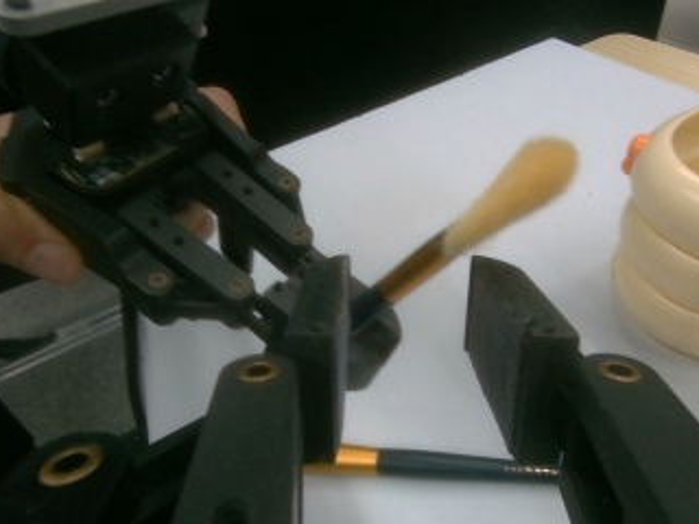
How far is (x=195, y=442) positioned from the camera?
0.220ft

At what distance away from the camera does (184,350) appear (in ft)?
1.053

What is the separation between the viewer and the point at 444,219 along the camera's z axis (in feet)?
1.173

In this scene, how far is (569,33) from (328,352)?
1.210 m

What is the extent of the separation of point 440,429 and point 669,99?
0.368 meters

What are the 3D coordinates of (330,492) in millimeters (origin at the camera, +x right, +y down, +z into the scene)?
(-9, 113, 232)

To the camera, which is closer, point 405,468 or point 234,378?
point 234,378

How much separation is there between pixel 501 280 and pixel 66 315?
1.587 metres

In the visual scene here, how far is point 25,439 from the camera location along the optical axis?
1.500ft

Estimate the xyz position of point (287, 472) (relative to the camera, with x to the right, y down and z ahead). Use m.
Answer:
(-0.007, 0.023, 0.053)

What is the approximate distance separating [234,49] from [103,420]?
0.884 meters

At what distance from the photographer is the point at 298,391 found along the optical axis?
2.67 inches

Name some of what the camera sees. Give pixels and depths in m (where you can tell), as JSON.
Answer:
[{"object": "white table", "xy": [429, 140], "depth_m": 0.437}, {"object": "tan-bristled brush", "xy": [483, 215]}]

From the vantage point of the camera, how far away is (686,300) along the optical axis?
213mm

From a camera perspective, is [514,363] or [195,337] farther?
[195,337]

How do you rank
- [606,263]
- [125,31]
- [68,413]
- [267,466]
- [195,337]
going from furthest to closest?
[68,413]
[195,337]
[606,263]
[125,31]
[267,466]

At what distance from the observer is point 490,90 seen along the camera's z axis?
0.479 metres

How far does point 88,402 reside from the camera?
116.7 centimetres
